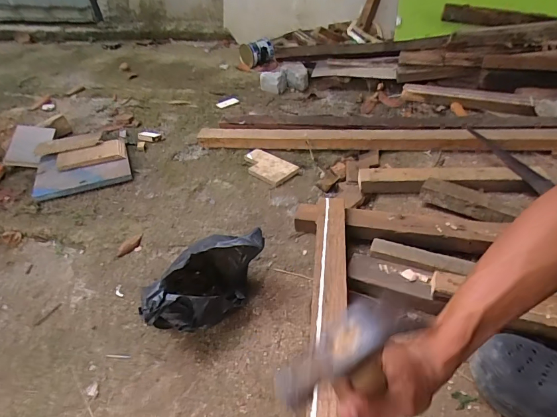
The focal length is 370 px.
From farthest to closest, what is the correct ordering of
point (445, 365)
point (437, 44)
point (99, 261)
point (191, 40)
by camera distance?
1. point (191, 40)
2. point (437, 44)
3. point (99, 261)
4. point (445, 365)

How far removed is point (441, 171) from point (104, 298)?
836 millimetres

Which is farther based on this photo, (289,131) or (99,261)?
(289,131)

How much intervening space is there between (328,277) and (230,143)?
2.034ft

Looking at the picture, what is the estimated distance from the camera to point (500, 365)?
50.8cm

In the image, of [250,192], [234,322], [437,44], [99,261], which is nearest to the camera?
[234,322]

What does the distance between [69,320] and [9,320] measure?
0.122 metres

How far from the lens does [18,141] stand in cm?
110.1

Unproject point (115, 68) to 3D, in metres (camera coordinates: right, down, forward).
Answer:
(-0.725, -0.622, 1.638)

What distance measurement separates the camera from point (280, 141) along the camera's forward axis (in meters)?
1.131

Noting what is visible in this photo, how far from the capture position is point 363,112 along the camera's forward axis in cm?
137.6

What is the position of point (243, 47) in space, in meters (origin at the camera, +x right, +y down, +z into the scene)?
(-0.147, -0.680, 1.557)

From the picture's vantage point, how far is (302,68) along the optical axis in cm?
151.4

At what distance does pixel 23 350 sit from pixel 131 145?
668mm

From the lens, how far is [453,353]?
0.358 metres

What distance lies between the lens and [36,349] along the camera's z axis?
63.6 centimetres

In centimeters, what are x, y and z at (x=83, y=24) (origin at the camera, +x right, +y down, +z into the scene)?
(-102.5, -97.2, 194.2)

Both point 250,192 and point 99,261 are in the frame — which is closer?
point 99,261

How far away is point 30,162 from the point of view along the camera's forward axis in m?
1.092

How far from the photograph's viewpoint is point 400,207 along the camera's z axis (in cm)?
92.4

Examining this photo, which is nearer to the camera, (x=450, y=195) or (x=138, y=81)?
(x=450, y=195)

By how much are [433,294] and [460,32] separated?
4.510 ft

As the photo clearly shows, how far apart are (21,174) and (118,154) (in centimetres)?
29.0
